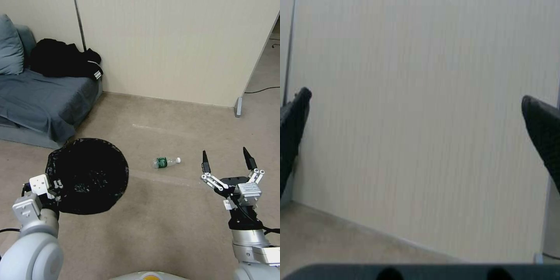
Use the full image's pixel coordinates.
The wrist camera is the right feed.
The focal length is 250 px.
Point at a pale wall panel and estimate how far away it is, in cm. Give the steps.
Position in the image: (427, 76)
Opposite edges: (291, 71), (557, 95)
Span in pixels = sqrt((557 - 291)^2 + (95 - 71)^2) = 267 px
Actual span ≈ 127.1 cm
Distance from the camera = focal length * actual span / span in pixels = 250 * 127.1 / 267 = 119.0 cm
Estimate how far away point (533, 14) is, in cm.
104.0
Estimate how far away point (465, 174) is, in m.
1.11
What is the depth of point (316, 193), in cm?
129.8
